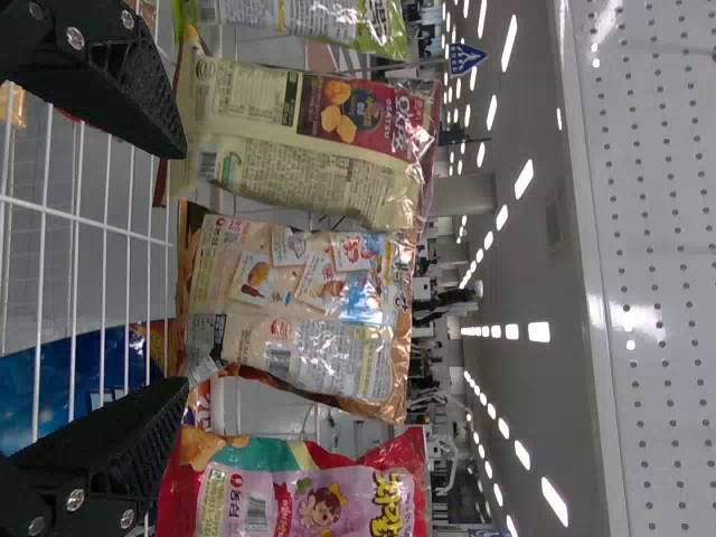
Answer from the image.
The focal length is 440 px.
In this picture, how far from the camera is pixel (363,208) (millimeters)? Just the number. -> 390
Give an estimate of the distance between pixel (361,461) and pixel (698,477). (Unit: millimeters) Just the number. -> 277
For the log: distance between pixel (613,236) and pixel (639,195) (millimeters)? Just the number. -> 44
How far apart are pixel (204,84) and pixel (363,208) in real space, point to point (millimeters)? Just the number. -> 164
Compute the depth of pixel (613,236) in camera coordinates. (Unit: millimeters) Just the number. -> 387
